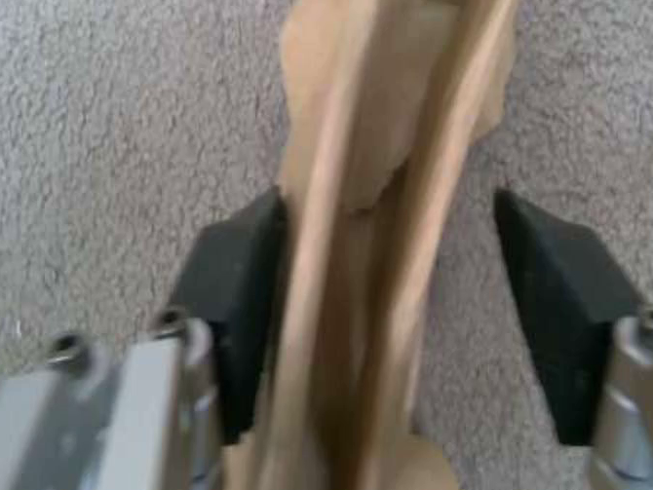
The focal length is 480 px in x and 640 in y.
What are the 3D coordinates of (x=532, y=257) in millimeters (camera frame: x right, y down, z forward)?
(46, 2, 105)

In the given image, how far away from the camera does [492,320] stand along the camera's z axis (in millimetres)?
154

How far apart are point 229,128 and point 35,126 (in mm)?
70

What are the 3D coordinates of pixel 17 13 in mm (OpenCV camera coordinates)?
(-113, -64, 175)

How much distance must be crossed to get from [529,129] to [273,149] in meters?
0.088

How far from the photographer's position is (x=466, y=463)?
15.2 centimetres

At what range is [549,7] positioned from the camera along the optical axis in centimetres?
15.7

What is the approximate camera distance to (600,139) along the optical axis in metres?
0.154

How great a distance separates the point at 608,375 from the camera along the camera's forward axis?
83mm

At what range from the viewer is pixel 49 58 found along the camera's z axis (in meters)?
0.173

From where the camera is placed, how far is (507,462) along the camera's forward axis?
15.1 cm

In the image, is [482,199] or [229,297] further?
[482,199]

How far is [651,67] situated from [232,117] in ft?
0.475

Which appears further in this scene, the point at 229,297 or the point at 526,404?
the point at 526,404

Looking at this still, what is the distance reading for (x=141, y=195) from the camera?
16.8cm

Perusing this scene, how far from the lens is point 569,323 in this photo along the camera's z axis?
0.090 m

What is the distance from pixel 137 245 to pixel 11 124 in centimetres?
5.8

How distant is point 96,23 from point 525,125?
0.507ft

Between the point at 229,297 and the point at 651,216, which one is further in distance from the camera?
the point at 651,216

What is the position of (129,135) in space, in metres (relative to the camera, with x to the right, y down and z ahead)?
(-0.070, -0.029, 0.170)
